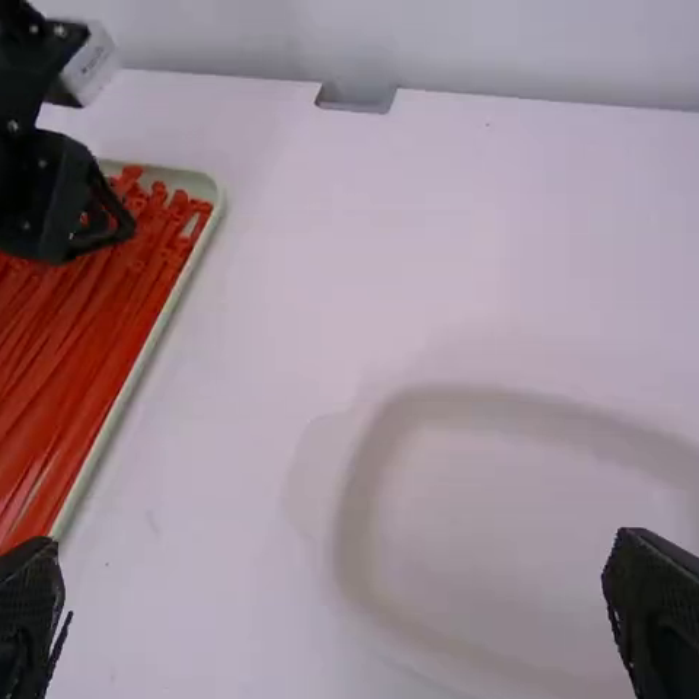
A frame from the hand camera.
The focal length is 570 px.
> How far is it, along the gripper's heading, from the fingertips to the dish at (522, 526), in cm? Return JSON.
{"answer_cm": 16.0}
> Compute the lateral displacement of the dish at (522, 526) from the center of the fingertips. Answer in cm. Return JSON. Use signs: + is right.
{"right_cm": 9.7}
